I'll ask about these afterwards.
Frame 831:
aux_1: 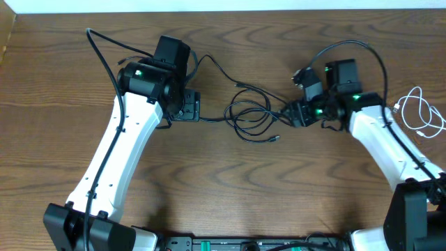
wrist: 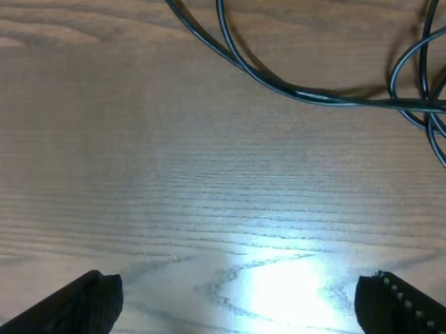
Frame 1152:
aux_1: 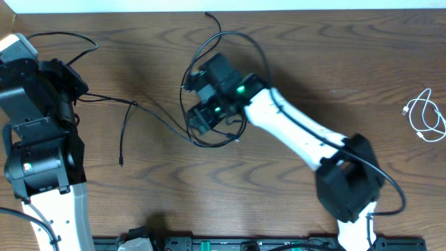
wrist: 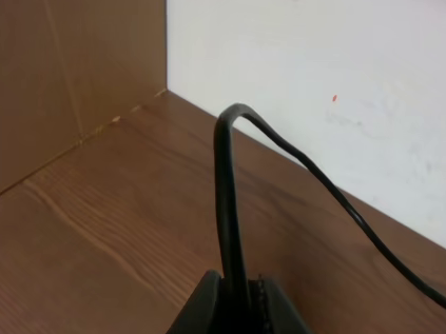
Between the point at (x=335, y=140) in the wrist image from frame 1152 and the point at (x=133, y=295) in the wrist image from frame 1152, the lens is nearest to the point at (x=133, y=295) in the wrist image from frame 1152.
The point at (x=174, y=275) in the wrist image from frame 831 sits 12 in from the camera.
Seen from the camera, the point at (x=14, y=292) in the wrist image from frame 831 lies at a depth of 13 in.
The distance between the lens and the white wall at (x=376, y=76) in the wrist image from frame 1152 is 19 in.
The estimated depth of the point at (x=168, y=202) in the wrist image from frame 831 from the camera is 12 in.
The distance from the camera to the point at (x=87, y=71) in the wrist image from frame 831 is 11 in.
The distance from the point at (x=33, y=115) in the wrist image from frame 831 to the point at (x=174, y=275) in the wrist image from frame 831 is 7 in.
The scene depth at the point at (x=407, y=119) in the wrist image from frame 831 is 10 in.
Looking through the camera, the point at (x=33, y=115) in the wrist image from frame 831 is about 11 in away.
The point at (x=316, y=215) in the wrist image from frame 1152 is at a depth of 23 in.
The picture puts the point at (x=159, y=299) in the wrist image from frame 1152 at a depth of 19 in.
